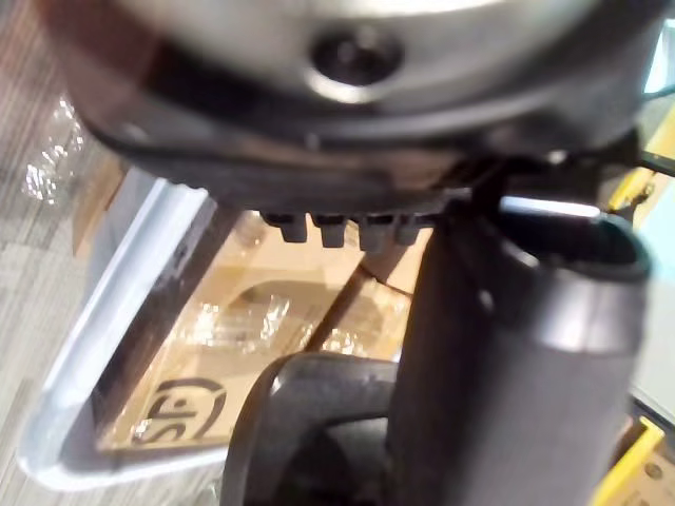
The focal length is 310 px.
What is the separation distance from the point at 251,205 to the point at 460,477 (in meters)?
0.071

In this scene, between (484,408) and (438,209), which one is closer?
(484,408)

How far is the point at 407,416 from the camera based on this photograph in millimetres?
63

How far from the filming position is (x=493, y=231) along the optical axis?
5.0cm

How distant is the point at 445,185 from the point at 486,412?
0.129ft

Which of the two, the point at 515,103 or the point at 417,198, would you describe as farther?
the point at 417,198

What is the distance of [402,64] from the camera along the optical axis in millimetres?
44

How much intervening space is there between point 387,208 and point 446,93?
31 mm

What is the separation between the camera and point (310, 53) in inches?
1.69

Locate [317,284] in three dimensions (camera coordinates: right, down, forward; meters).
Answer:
(-0.031, 0.013, 0.287)

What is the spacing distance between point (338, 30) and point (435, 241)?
37 millimetres

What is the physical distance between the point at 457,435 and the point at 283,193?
57mm

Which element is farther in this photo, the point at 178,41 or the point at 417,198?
the point at 417,198

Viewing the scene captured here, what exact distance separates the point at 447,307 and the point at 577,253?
0.071ft

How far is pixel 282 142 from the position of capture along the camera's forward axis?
5.0cm

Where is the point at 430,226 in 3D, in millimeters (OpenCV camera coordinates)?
(28, -16, 112)

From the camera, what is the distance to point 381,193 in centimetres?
6.5

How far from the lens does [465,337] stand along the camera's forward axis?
5.1cm

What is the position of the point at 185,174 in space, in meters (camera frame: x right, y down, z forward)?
(-0.032, -0.018, 0.060)

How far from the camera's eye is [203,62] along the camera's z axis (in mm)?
43

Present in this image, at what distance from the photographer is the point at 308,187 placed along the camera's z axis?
0.064 meters
